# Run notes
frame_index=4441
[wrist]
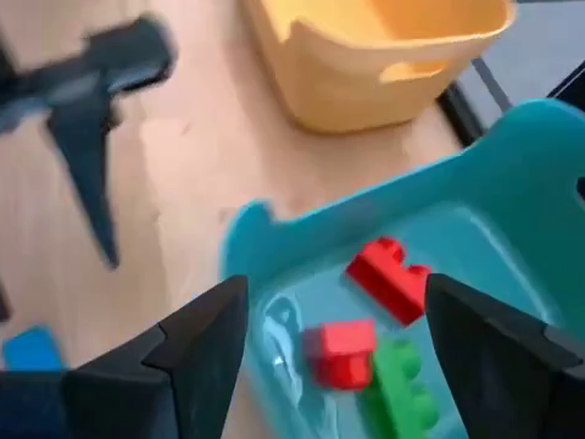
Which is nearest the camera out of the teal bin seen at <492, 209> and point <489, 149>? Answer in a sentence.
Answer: Comparing the teal bin seen at <492, 209> with point <489, 149>, the nearer to the camera is point <489, 149>.
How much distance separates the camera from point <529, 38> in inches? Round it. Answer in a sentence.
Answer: Along the camera's viewing axis, point <529, 38> is 72 in out.
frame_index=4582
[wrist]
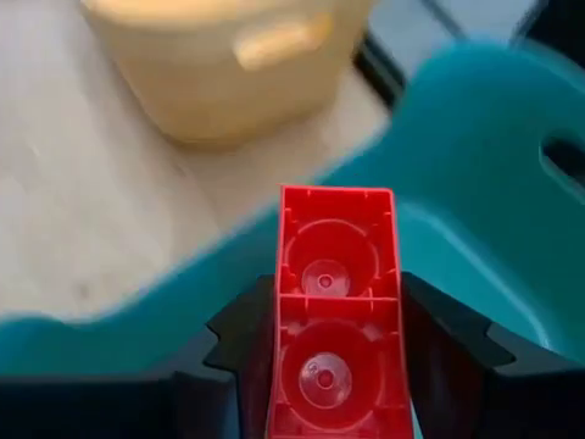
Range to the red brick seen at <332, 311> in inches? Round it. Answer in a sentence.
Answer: The distance from the camera to the red brick seen at <332, 311> is 4 in.
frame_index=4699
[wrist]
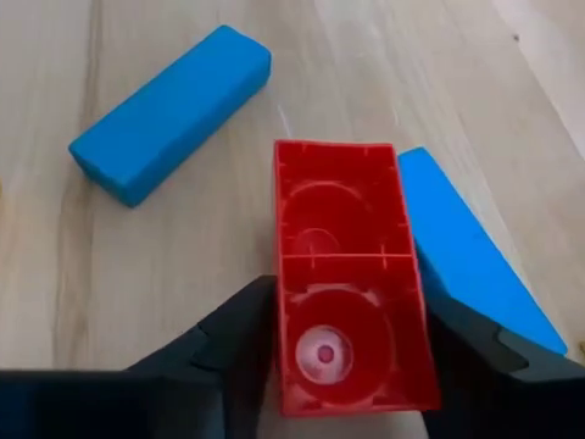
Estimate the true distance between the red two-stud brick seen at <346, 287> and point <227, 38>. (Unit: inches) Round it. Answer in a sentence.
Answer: The red two-stud brick seen at <346, 287> and point <227, 38> sit about 4 in from each other.
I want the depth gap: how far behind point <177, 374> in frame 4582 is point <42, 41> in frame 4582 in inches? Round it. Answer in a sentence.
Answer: The depth of point <42, 41> in frame 4582 minus the depth of point <177, 374> in frame 4582 comes out to 11 in.
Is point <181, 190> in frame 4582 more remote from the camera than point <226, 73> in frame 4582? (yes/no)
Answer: Yes
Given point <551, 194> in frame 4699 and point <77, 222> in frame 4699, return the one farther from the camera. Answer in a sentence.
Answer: Seen from the camera, of point <551, 194> in frame 4699 and point <77, 222> in frame 4699 the further one is point <551, 194> in frame 4699.
